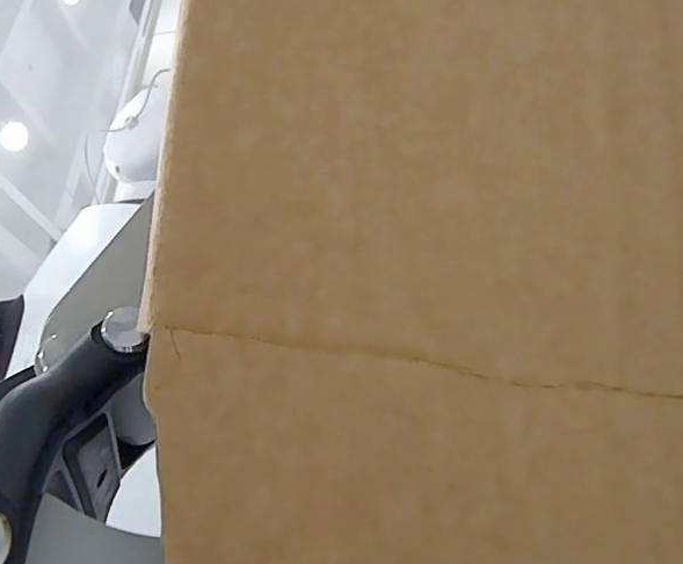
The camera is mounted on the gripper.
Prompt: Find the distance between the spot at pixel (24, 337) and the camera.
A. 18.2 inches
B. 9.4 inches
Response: A

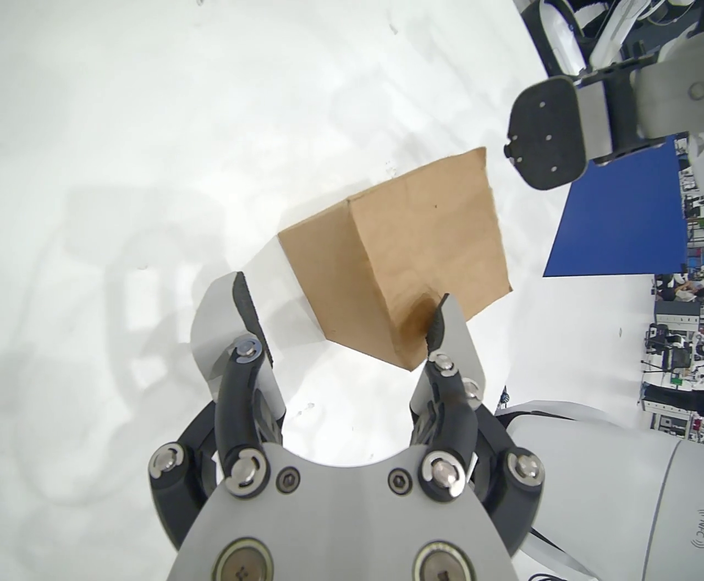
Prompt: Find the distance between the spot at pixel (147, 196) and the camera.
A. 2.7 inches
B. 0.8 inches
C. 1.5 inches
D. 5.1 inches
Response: D

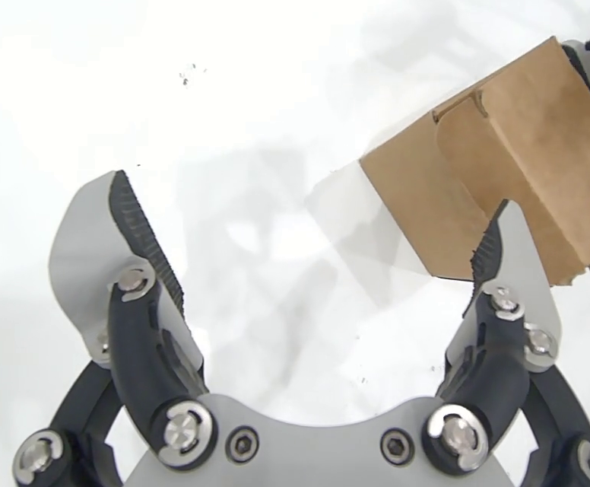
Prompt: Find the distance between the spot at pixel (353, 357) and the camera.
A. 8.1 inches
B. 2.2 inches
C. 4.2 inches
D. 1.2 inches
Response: A

